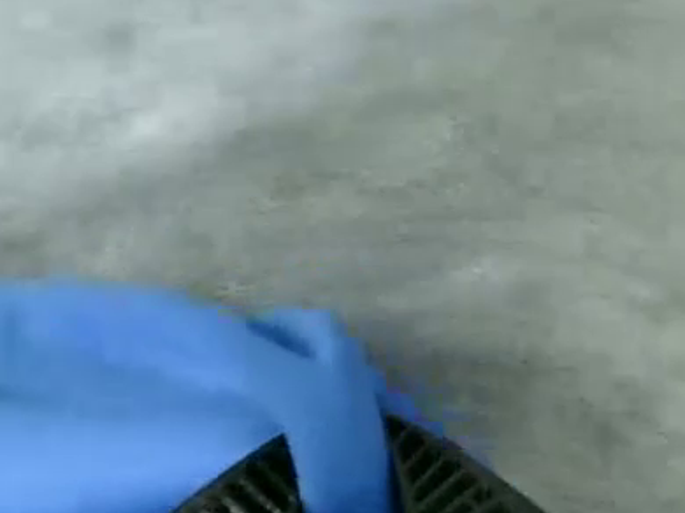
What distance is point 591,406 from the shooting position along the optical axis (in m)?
0.207

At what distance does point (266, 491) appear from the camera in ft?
0.363

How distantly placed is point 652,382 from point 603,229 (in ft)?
0.140

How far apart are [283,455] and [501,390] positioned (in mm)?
102

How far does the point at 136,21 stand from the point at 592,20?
0.392 ft

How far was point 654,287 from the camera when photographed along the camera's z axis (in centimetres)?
20.7

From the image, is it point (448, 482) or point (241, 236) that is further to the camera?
point (241, 236)

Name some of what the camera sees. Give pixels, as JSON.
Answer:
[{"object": "blue shirt", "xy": [65, 450]}]

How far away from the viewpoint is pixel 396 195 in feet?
0.692

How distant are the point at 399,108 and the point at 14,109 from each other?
10.1 centimetres

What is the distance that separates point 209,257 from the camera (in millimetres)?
214

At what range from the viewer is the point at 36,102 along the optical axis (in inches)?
8.64

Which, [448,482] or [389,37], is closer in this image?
[448,482]

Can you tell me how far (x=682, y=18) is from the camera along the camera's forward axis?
0.683 ft

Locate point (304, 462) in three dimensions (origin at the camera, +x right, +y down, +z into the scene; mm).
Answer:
(-6, 31, 119)

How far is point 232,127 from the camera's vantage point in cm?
21.4

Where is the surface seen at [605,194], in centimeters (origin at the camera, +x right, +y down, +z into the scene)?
(6.9, -1.7, 20.8)

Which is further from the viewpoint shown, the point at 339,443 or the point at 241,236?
the point at 241,236
